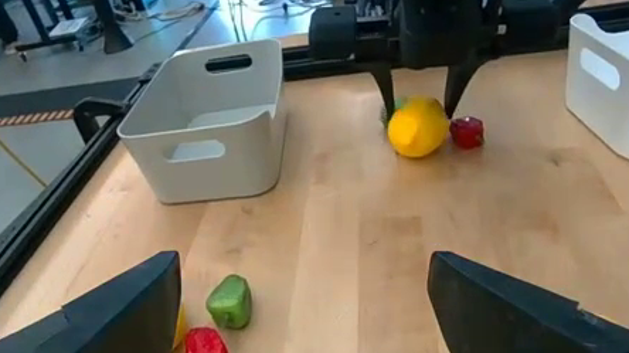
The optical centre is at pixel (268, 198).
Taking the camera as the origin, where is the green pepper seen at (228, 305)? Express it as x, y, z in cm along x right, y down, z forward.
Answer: -2.7, 7.1, 30.7
